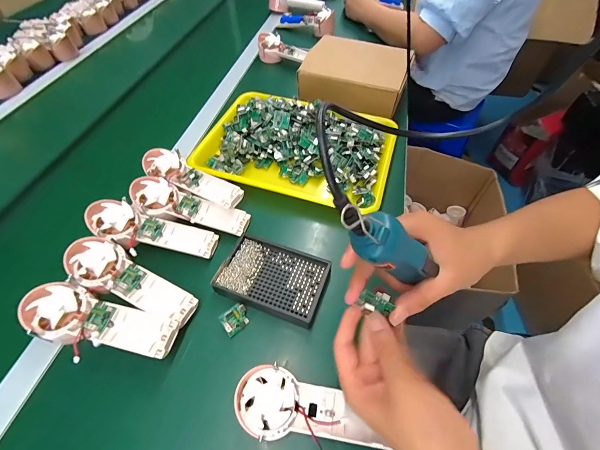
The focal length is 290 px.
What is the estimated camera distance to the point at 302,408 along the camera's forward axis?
30.1cm

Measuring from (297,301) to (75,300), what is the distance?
264 mm

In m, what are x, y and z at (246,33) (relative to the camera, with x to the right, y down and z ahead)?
(-0.288, -1.039, 1.594)

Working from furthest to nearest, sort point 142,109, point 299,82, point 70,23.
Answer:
point 142,109
point 70,23
point 299,82

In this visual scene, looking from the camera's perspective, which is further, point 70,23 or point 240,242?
point 70,23

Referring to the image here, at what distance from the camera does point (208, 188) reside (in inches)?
18.17

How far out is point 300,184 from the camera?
0.507 metres

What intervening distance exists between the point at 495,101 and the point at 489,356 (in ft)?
4.518

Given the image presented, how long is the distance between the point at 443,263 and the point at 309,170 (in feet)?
0.993

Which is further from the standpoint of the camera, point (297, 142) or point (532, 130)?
point (532, 130)

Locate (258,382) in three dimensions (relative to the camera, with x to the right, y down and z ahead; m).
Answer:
(-0.043, 0.162, 0.302)

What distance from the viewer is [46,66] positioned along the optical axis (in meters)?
0.721

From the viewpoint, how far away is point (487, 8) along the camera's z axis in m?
0.677

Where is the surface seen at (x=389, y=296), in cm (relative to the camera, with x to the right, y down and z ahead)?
(7.5, 6.0, 24.7)

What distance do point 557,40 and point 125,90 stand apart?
1.565 m

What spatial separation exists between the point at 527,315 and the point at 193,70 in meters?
1.548

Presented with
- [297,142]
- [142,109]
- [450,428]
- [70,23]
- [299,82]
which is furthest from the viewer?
[142,109]

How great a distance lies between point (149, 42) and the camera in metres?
1.060

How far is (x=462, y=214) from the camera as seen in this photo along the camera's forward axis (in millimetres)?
1063

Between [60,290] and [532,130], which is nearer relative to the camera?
[60,290]

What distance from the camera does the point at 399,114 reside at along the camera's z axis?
55.5 centimetres

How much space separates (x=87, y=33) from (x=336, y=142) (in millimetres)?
833

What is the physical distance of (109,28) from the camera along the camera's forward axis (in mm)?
857
